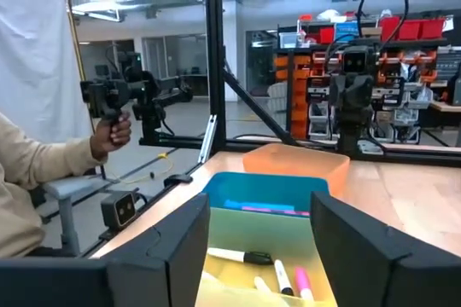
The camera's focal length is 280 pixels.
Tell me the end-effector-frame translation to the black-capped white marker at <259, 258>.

0.9 inches right; 7.1 inches down; 6.8 inches forward

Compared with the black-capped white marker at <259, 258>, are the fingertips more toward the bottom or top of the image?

top

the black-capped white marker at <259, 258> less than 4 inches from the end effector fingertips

nope

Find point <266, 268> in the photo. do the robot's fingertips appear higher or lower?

higher

